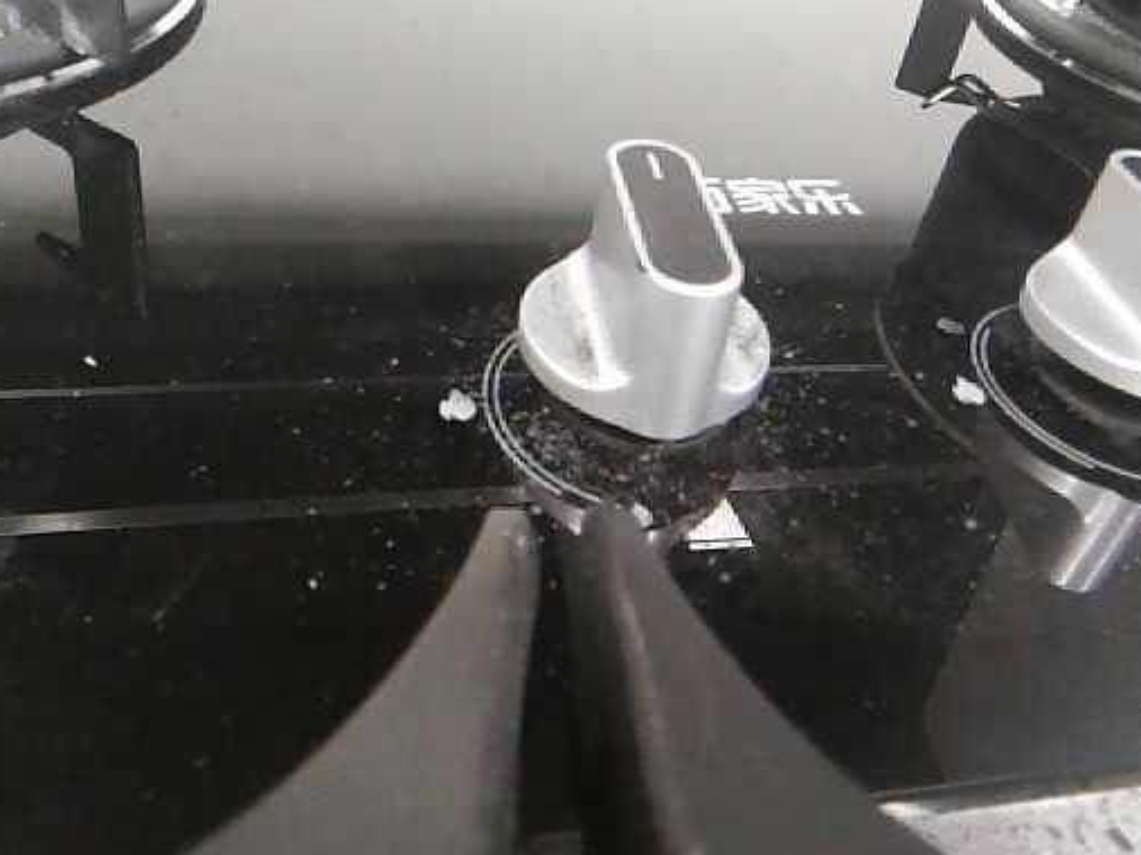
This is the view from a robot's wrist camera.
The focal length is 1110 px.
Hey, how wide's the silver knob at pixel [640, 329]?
38 mm.

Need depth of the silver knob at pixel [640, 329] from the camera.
168 mm.

